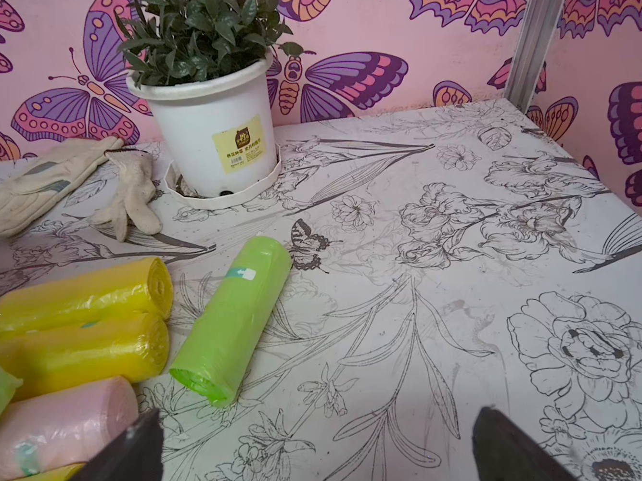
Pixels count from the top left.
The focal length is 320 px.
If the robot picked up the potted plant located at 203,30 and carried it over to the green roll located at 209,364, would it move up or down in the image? down
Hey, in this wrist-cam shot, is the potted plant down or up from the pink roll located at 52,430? up
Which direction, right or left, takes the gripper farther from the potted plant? right
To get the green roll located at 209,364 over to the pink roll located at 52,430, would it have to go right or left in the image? left
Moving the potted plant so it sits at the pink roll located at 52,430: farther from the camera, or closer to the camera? closer
